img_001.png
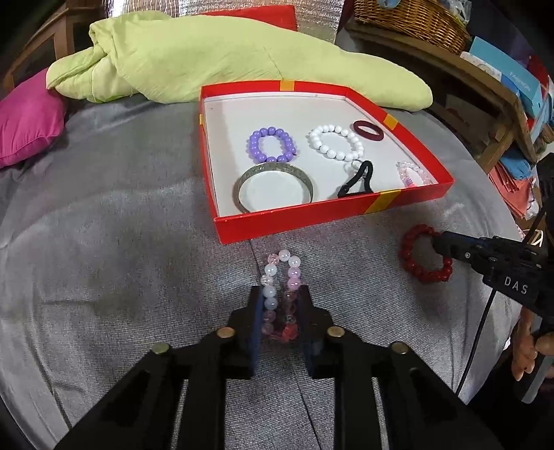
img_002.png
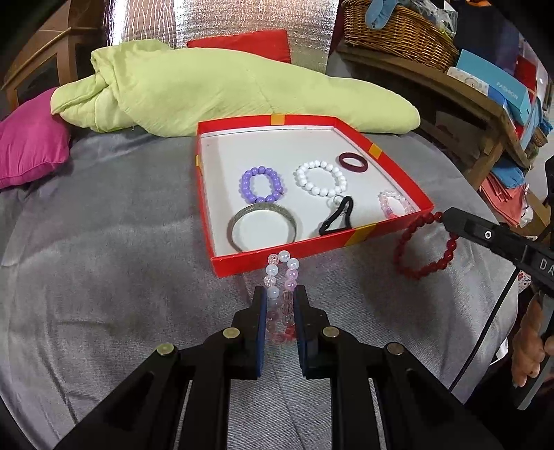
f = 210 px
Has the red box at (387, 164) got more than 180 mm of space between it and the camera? yes
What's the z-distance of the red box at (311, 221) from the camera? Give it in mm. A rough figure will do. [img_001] 156 mm
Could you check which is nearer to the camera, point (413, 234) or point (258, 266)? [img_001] point (258, 266)
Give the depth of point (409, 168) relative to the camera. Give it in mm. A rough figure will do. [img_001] 217 mm
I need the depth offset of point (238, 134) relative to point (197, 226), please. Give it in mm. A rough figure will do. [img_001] 64 mm
